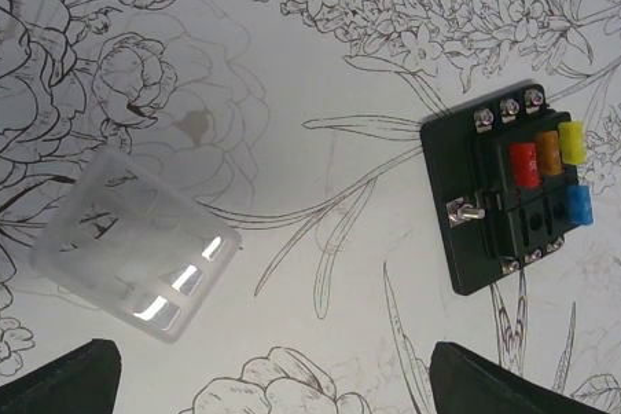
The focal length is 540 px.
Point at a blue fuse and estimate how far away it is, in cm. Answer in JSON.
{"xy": [579, 194], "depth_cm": 24.9}
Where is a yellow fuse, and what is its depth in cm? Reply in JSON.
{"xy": [573, 147], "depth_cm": 24.0}
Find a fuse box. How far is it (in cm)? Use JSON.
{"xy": [503, 154], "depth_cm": 23.6}
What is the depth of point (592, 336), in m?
0.312
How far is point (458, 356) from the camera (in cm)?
13.0
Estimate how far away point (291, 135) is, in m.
0.219
